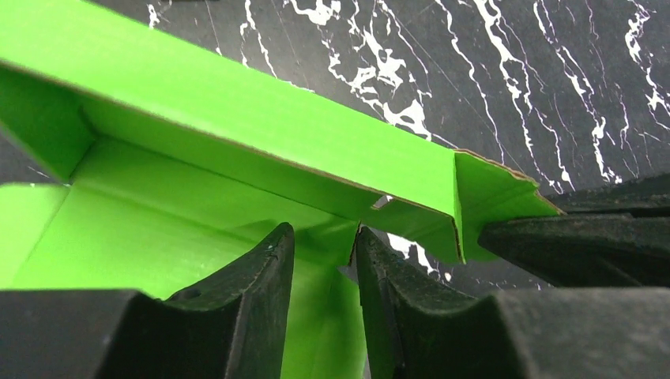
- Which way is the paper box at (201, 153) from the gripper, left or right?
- Left
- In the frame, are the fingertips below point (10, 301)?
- No
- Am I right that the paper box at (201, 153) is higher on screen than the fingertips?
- Yes
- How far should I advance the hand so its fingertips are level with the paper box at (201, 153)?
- 1.8 centimetres
